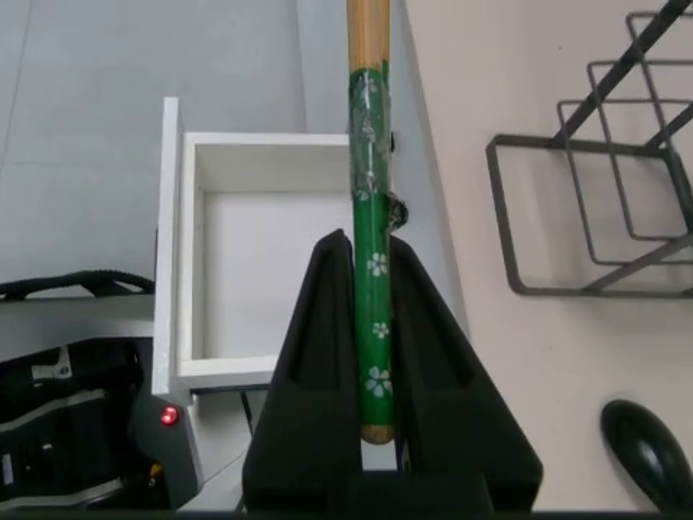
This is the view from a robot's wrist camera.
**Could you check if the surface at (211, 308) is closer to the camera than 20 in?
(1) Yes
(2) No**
(2) No

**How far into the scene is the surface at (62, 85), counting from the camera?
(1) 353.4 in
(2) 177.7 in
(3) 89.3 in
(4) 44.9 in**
(4) 44.9 in

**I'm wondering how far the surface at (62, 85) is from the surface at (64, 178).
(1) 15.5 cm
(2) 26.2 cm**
(2) 26.2 cm

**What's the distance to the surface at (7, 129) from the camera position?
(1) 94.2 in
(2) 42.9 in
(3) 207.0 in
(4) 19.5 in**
(2) 42.9 in

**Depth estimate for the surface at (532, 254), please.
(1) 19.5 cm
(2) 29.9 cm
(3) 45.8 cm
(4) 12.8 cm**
(2) 29.9 cm

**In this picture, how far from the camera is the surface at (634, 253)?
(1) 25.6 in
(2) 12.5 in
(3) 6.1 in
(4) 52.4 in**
(2) 12.5 in

